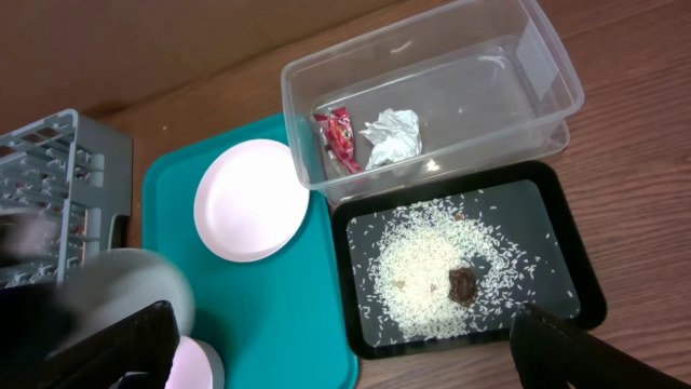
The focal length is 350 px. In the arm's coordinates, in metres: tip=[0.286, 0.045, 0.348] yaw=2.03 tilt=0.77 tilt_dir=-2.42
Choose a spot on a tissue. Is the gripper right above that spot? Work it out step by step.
Tissue: at (392, 133)
Where the gripper would land: (416, 309)
Gap right in the picture ≈ -0.015 m
Gap up in the picture ≈ 0.213 m
Picture right, in the arm's axes = (cos(yaw), sin(yaw)) = (cos(2.03), sin(2.03)) = (-0.443, 0.896)
Picture up, in the arm's axes = (-sin(yaw), cos(yaw)) = (-0.896, -0.443)
Move = gap right × picture right + gap up × picture up = -0.015 × (-0.443, 0.896) + 0.213 × (-0.896, -0.443) = (-0.184, -0.108) m
Target = tip + move = (0.286, 0.045) + (-0.184, -0.108) = (0.102, -0.063) m
Distance to move = √((-0.184)² + (-0.108)²) = 0.213 m
Lined up (within 0.02 m)? 0.213 ≥ 0.02, so no
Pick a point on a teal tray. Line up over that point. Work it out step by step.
Teal tray: at (270, 313)
Where the gripper would land: (416, 309)
Gap right in the picture ≈ -0.193 m
Gap up in the picture ≈ -0.007 m
Picture right, in the arm's axes = (cos(yaw), sin(yaw)) = (cos(2.03), sin(2.03)) = (-0.443, 0.896)
Picture up, in the arm's axes = (-sin(yaw), cos(yaw)) = (-0.896, -0.443)
Move = gap right × picture right + gap up × picture up = -0.193 × (-0.443, 0.896) + (-0.007) × (-0.896, -0.443) = (0.092, -0.170) m
Target = tip + move = (0.286, 0.045) + (0.092, -0.170) = (0.378, -0.125) m
Distance to move = √(0.092² + (-0.170)²) = 0.193 m
Lined up before the move (within 0.02 m)? 0.193 ≥ 0.02, so no
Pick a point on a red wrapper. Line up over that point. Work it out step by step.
Red wrapper: at (335, 122)
Where the gripper would land: (416, 309)
Gap right in the picture ≈ -0.101 m
Gap up in the picture ≈ 0.258 m
Picture right, in the arm's axes = (cos(yaw), sin(yaw)) = (cos(2.03), sin(2.03)) = (-0.443, 0.896)
Picture up, in the arm's axes = (-sin(yaw), cos(yaw)) = (-0.896, -0.443)
Move = gap right × picture right + gap up × picture up = -0.101 × (-0.443, 0.896) + 0.258 × (-0.896, -0.443) = (-0.186, -0.205) m
Target = tip + move = (0.286, 0.045) + (-0.186, -0.205) = (0.100, -0.160) m
Distance to move = √((-0.186)² + (-0.205)²) = 0.277 m
Lined up before the move (within 0.02 m)? 0.277 ≥ 0.02, so no
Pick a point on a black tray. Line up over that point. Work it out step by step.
Black tray: at (533, 199)
Where the gripper would land: (416, 309)
Gap right in the picture ≈ 0.147 m
Gap up in the picture ≈ 0.128 m
Picture right, in the arm's axes = (cos(yaw), sin(yaw)) = (cos(2.03), sin(2.03)) = (-0.443, 0.896)
Picture up, in the arm's axes = (-sin(yaw), cos(yaw)) = (-0.896, -0.443)
Move = gap right × picture right + gap up × picture up = 0.147 × (-0.443, 0.896) + 0.128 × (-0.896, -0.443) = (-0.180, 0.075) m
Target = tip + move = (0.286, 0.045) + (-0.180, 0.075) = (0.106, 0.120) m
Distance to move = √((-0.180)² + 0.075²) = 0.195 m
Lined up before the move (within 0.02 m)? 0.195 ≥ 0.02, so no
